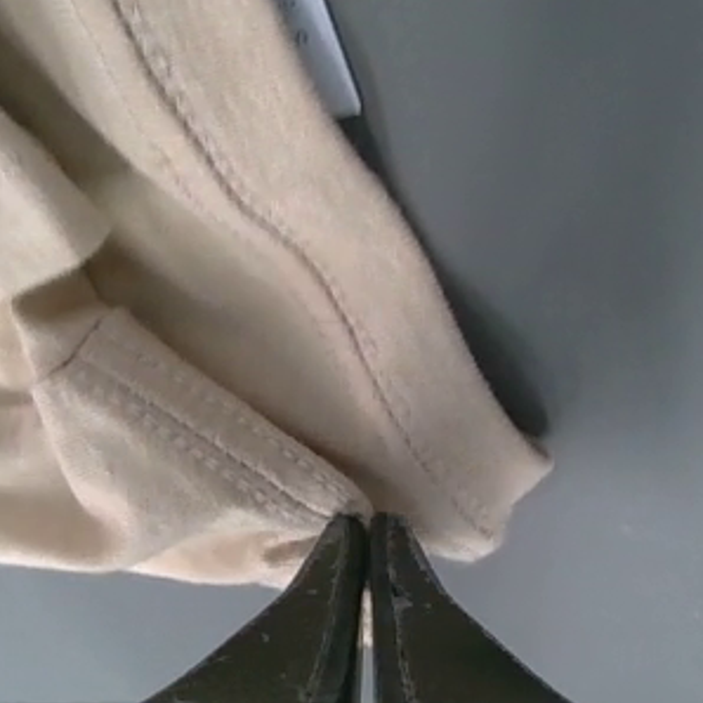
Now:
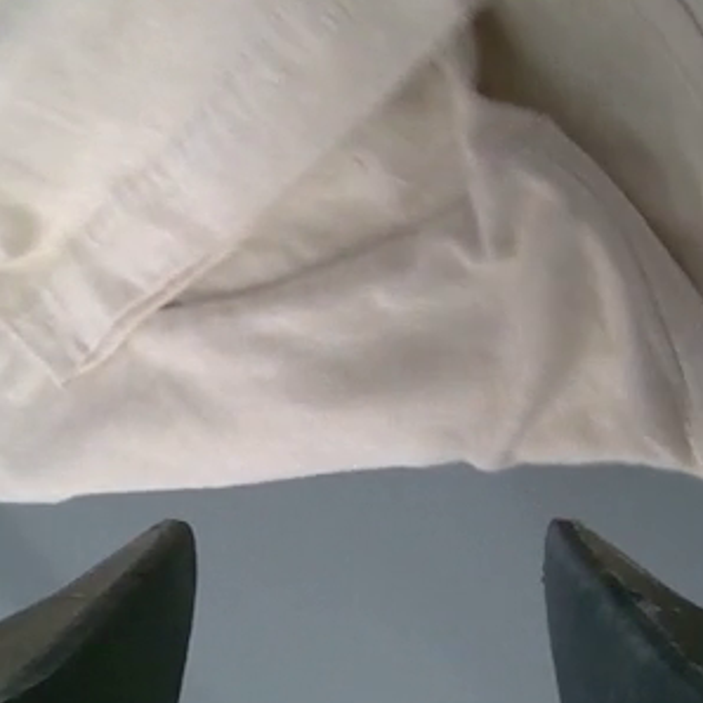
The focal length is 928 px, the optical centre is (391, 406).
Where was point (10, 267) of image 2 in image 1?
out of view
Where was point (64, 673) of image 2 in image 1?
on the gripper
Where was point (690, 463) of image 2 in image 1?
hidden
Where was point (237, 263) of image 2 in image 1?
out of view
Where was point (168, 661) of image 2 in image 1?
on the gripper
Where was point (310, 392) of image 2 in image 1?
out of view
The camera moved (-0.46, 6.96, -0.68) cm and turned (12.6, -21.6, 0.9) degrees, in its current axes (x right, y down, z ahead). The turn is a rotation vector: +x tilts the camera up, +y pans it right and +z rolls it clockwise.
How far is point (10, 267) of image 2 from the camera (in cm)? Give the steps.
Match in image 1: out of view, so can't triangulate
Depth by eye ≈ 25.5 cm
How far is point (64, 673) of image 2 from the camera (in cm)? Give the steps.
Match in image 1: it moves with the camera, so can't triangulate
Depth by eye ≈ 8.4 cm
